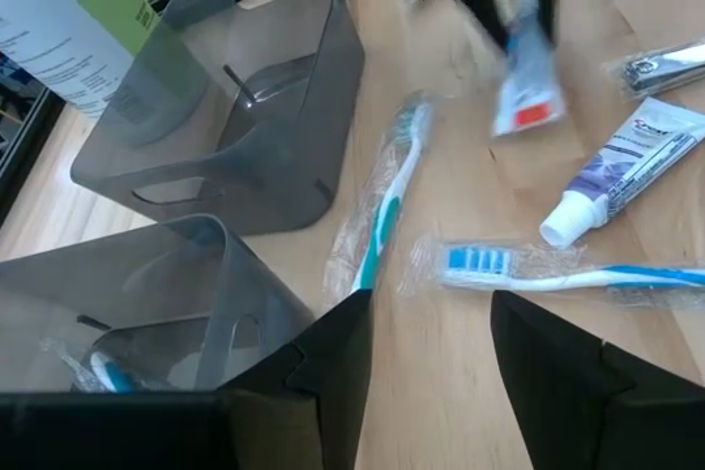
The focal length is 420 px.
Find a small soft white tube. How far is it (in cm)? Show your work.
Pixel: (663, 129)
Edge pixels: (605, 146), (642, 190)
Span in the image = √((642 − 605)² + (190 − 146)²) = 57 px
Actual span ≈ 2.7 cm
Depth = focal length × actual span / span in the image = 420 × 2.7 / 57 = 19.9 cm
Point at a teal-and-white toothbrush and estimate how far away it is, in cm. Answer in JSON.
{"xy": [414, 119], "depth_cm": 26.2}
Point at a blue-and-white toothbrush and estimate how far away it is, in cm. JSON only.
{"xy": [475, 265], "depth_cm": 19.6}
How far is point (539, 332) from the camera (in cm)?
7.8
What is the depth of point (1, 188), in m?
0.43
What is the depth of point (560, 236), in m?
0.19
